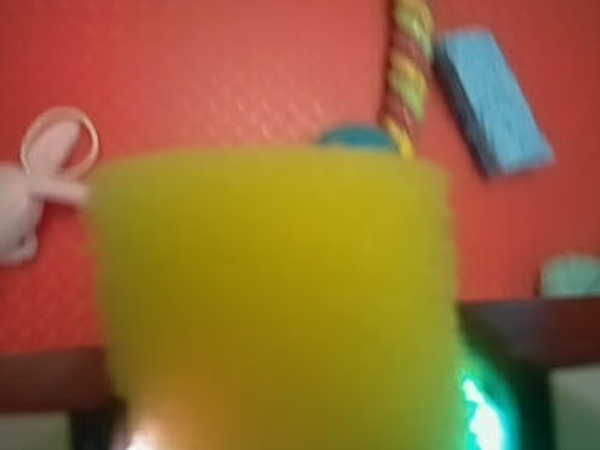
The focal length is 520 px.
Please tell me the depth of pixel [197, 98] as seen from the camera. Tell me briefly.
Roughly 22.0 centimetres.
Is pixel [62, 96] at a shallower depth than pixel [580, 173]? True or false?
true
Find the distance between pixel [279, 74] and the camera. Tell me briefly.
It's roughly 22.5 centimetres from the lens.
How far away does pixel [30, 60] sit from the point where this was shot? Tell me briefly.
That's 21.2 centimetres.
